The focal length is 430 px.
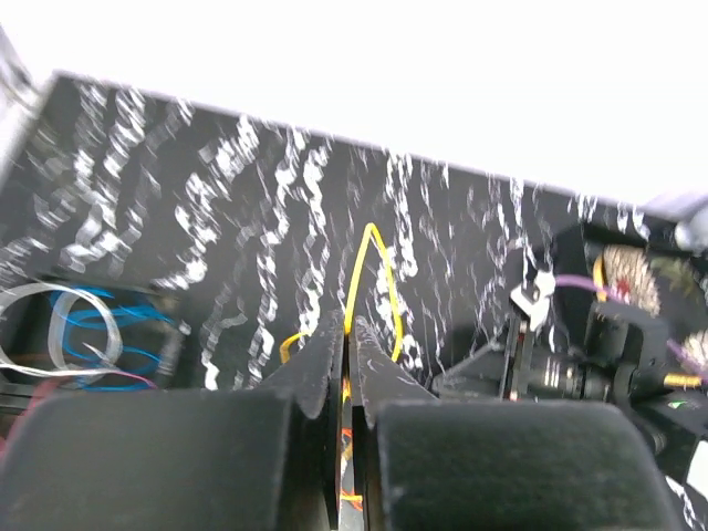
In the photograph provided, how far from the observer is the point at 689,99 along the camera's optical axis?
57.5cm

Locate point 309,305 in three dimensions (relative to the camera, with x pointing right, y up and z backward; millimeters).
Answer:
(-59, -46, -549)

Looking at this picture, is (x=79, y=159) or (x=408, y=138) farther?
(x=408, y=138)

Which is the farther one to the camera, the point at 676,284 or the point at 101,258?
the point at 676,284

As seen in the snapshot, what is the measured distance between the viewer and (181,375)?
1.562 ft

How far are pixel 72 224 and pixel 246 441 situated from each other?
1.885ft

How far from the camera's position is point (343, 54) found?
540 millimetres

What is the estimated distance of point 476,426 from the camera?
0.128 ft

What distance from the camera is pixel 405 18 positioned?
0.491m

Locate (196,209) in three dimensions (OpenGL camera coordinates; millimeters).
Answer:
(-207, 78, -560)

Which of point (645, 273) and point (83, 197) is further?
point (645, 273)

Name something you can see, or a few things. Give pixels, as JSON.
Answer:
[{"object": "yellow cable", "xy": [372, 229]}]

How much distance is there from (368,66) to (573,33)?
244 millimetres

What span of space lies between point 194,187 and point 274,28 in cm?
22.3

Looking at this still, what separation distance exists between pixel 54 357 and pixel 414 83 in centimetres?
53.7

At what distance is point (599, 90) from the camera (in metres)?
0.569

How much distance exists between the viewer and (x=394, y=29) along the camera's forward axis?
0.504m

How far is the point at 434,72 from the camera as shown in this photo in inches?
21.96
